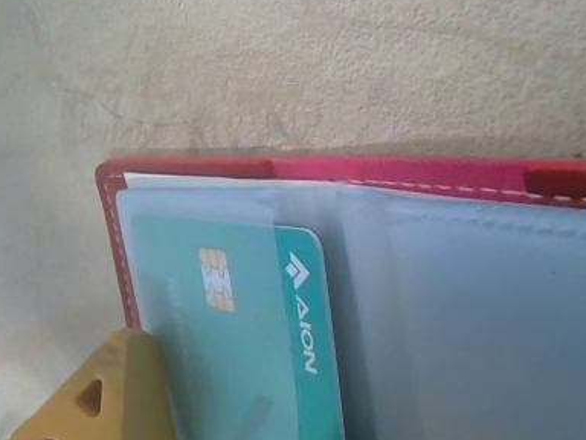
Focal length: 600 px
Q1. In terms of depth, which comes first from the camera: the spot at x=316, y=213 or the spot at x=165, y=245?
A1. the spot at x=316, y=213

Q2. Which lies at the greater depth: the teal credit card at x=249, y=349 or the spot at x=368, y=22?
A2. the teal credit card at x=249, y=349

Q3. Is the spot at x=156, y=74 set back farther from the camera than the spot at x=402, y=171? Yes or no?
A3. yes

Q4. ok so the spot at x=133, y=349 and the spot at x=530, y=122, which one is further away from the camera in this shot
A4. the spot at x=133, y=349

